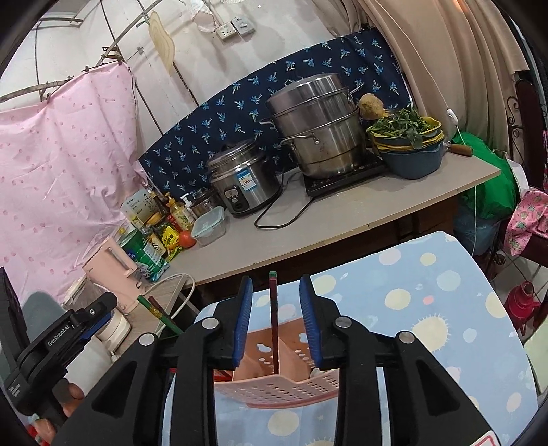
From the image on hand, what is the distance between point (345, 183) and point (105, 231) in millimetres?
1013

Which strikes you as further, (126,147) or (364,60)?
(126,147)

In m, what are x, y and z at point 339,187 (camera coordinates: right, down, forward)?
(0.211, -0.141, 0.670)

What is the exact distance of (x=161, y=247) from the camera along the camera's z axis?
90.0cm

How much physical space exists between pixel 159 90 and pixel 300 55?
0.797 metres

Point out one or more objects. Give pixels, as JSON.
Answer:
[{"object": "dark red chopstick", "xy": [273, 319]}]

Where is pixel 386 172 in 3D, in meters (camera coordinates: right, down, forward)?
(0.372, -0.195, 0.622)

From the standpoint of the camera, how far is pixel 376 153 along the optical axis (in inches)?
24.54

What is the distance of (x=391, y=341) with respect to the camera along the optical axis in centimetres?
6.6

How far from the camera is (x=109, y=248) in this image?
1.868ft

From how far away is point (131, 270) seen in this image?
1.985 feet

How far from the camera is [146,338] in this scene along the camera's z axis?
0.206 feet

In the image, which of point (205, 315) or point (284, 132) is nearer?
point (205, 315)

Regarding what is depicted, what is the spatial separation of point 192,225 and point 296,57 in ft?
3.093

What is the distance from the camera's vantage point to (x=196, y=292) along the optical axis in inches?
29.40

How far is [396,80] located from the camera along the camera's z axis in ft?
2.057

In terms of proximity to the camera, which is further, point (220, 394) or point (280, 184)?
point (280, 184)

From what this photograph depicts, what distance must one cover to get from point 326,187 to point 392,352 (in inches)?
24.78
